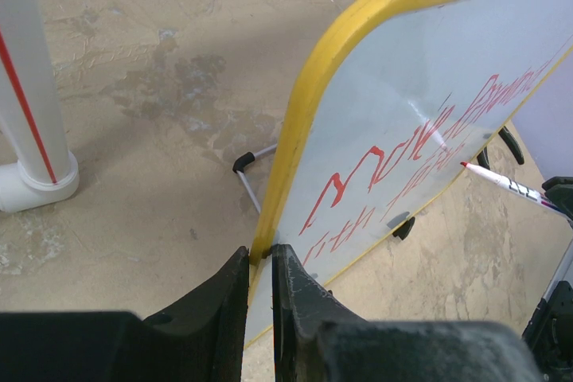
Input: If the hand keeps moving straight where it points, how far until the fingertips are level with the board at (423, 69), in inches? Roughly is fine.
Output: 1 inch.
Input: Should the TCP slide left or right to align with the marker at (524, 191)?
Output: Right.
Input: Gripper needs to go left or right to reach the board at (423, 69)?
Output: Right.
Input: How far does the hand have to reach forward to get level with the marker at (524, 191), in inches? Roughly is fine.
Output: 4 inches.
